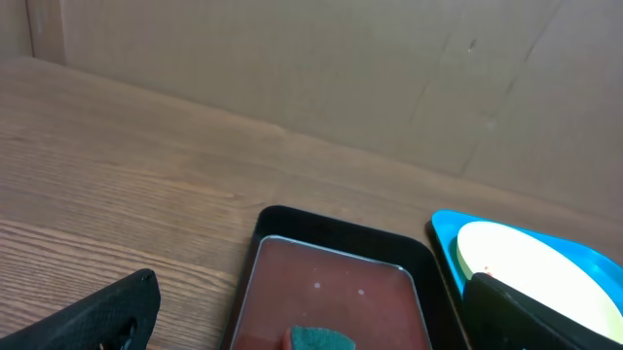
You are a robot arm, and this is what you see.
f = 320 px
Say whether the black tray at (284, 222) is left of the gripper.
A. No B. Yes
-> B
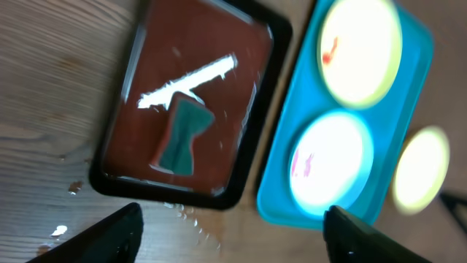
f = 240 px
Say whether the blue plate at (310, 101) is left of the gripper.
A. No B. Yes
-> A
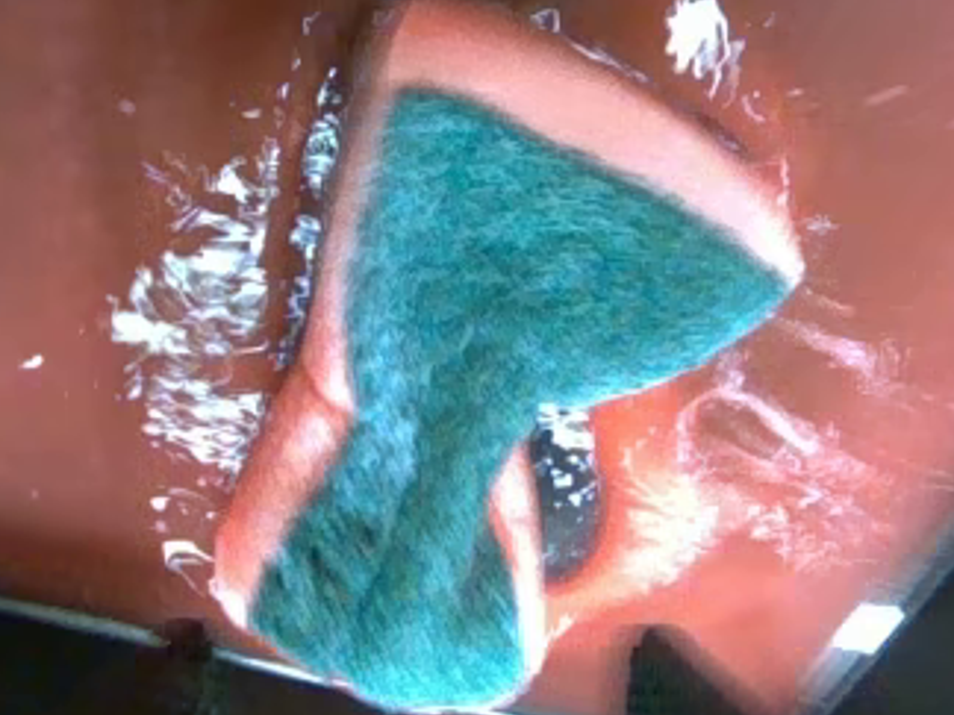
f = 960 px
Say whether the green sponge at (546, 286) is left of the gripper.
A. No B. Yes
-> A
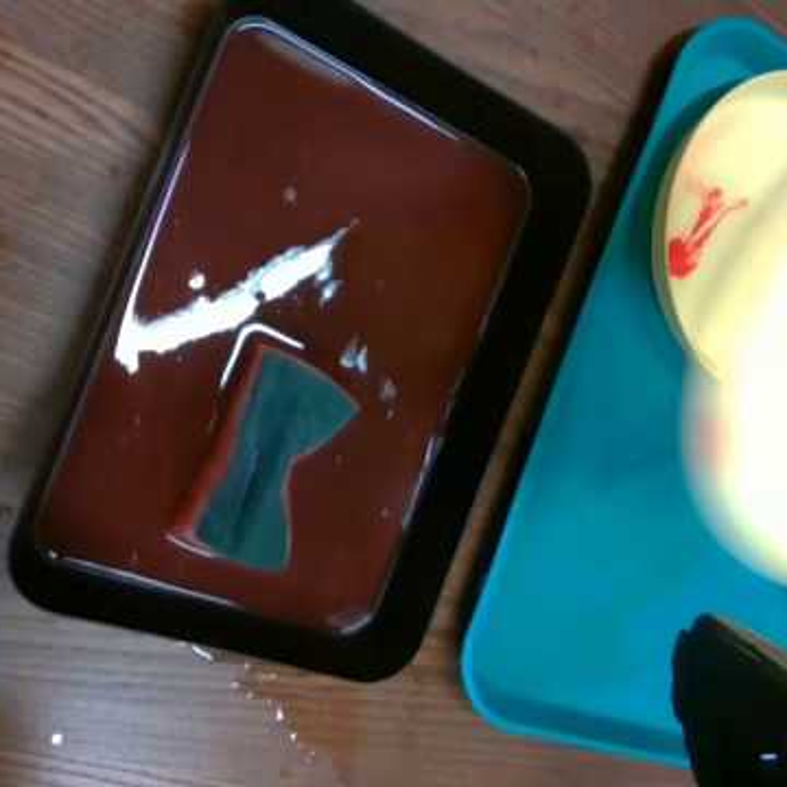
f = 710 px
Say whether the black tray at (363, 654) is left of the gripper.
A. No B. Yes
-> A
